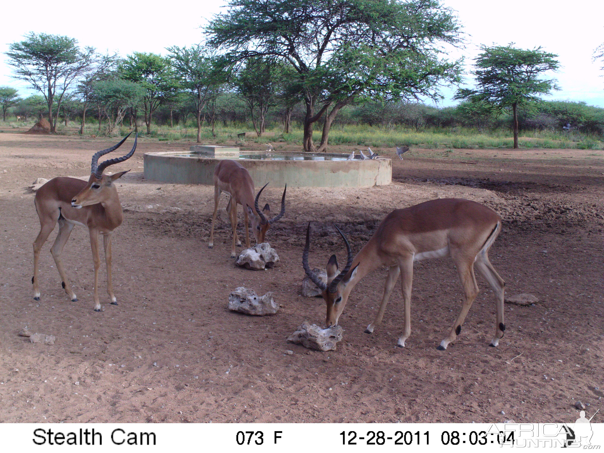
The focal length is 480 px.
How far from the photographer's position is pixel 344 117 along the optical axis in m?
46.2

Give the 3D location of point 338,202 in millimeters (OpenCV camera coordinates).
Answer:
(728, -479, 9523)

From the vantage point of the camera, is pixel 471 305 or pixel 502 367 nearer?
pixel 502 367

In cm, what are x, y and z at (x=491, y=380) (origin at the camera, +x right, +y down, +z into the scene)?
(139, 112, 351)

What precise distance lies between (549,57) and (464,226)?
90.8ft

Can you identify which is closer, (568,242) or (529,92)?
(568,242)

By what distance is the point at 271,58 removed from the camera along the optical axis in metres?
19.6

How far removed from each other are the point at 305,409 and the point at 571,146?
2807cm

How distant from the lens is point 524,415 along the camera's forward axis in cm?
305

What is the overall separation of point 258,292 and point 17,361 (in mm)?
2451

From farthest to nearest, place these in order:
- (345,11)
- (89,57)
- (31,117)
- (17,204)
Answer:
(31,117) > (89,57) > (345,11) > (17,204)

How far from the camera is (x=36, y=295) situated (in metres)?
4.75

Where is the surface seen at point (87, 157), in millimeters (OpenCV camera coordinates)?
(-7791, -2501, 17422)

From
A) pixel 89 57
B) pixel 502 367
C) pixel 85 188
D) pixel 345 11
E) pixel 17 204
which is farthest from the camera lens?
pixel 89 57

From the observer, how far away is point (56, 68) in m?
36.4

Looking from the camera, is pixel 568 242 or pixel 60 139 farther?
pixel 60 139

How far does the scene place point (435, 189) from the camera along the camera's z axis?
11.5 metres

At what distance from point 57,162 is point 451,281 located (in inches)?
538

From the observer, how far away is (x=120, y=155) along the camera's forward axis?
1819 centimetres

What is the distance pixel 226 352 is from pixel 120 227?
4.80m

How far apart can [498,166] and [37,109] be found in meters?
46.9

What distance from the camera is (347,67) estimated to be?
56.4ft

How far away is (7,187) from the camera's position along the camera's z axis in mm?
10945
